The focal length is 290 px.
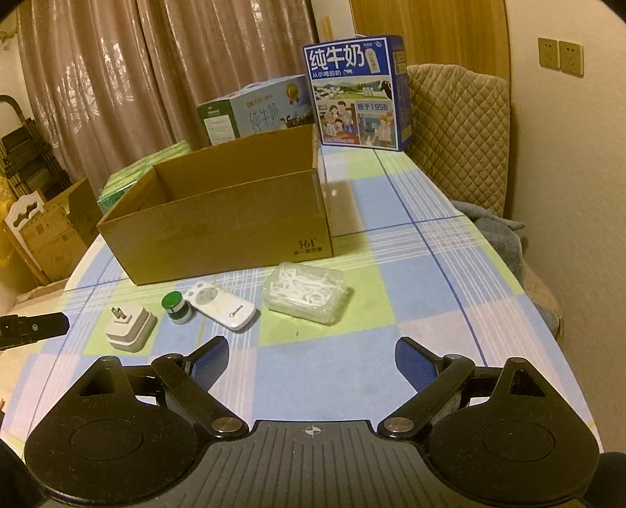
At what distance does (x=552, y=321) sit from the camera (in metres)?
0.522

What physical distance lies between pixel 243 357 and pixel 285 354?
0.150 feet

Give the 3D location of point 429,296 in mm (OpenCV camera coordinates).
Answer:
(130, 28, 308)

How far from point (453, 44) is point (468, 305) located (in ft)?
2.501

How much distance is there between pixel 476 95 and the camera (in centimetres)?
61.3

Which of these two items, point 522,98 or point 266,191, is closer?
point 266,191

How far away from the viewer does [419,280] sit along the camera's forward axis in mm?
329

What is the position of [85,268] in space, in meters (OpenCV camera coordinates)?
(-0.514, -0.005, 0.516)

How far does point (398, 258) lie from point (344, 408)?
20.7 cm

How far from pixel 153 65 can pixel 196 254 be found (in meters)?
1.441

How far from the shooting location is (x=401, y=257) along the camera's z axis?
1.194ft

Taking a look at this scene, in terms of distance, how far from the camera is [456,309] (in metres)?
0.287

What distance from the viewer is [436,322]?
0.280 metres

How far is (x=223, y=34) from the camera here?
3.509 feet

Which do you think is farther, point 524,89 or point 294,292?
point 524,89

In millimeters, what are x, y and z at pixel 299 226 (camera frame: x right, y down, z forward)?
(-17, -54, 355)

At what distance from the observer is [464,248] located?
13.87 inches

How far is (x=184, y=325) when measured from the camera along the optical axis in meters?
0.345

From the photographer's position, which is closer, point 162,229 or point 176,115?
point 162,229

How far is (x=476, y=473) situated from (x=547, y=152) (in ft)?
3.059

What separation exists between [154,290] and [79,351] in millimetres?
167

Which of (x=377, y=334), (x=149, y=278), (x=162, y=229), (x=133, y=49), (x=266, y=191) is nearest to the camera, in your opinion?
(x=377, y=334)

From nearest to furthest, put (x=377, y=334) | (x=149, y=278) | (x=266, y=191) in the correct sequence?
(x=377, y=334), (x=266, y=191), (x=149, y=278)
